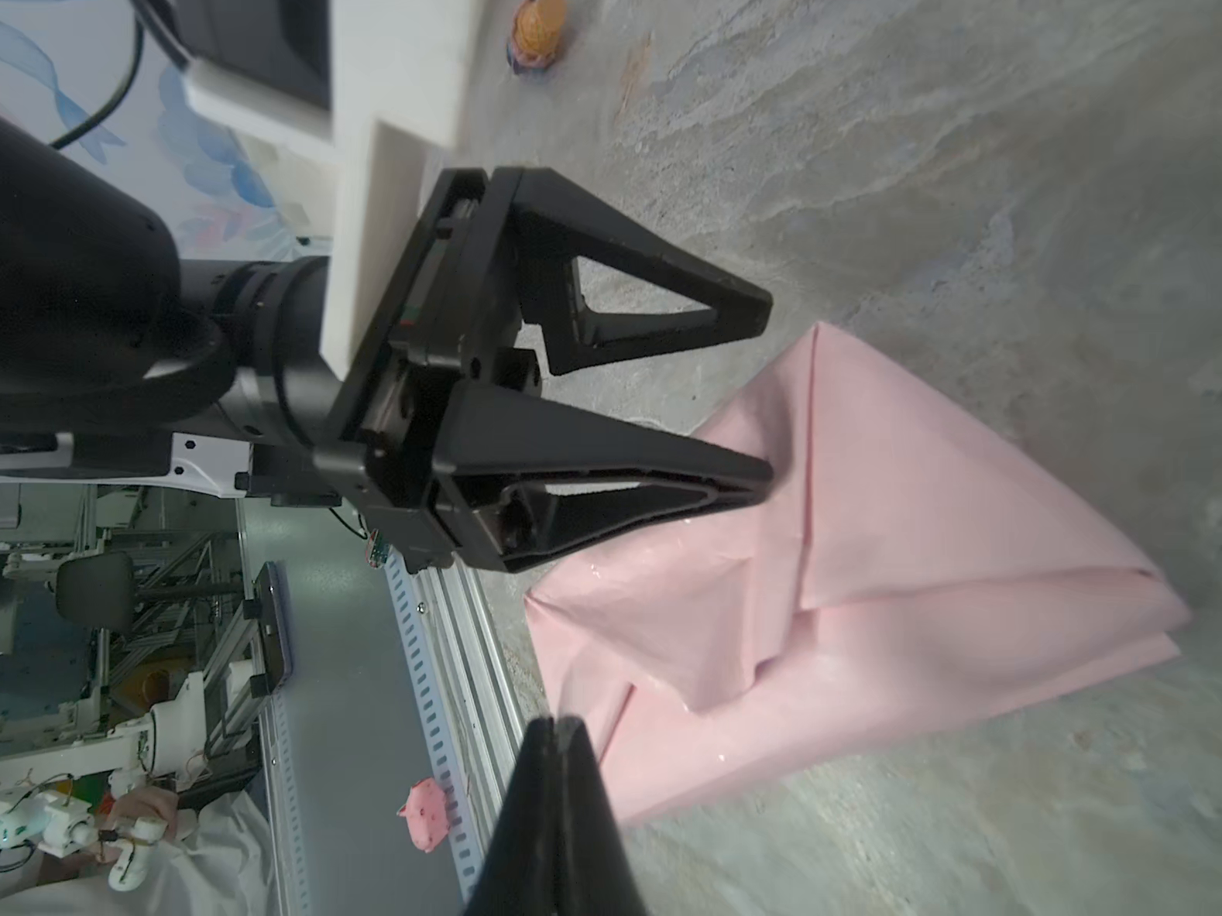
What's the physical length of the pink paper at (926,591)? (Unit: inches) 5.6 inches
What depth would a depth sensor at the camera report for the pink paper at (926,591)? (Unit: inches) 3.9 inches
